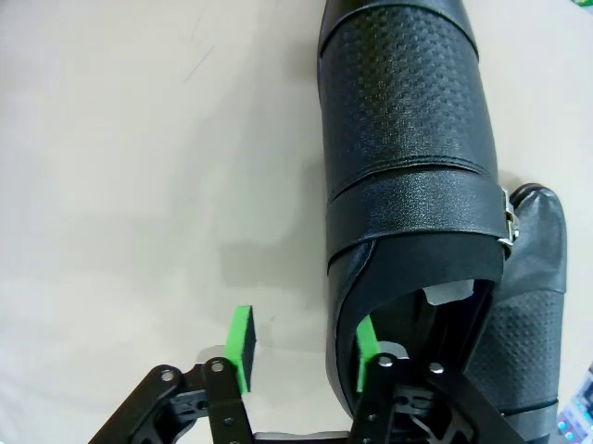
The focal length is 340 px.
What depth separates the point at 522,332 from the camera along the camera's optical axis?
0.562 feet

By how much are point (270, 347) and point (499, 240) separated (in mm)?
168

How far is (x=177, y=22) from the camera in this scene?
0.504ft

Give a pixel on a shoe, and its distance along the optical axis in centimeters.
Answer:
(403, 121), 11.2 centimeters

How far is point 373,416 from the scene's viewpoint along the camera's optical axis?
78mm

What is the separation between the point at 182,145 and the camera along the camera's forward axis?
6.97 inches

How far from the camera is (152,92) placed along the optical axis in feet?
0.55

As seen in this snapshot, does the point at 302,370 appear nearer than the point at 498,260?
No

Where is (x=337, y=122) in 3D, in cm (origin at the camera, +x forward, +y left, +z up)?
(13.1, -1.7, 4.3)

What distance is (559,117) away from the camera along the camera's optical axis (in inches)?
6.84

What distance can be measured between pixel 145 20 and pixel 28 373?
0.33m

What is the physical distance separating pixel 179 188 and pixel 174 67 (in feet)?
0.23

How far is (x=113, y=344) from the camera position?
222mm

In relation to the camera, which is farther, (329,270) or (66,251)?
(66,251)

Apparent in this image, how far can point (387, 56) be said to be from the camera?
0.12 meters

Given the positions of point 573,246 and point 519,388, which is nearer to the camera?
point 519,388

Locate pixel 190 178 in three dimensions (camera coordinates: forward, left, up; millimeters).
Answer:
(184, 60, 28)

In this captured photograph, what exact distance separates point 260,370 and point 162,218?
0.13 meters
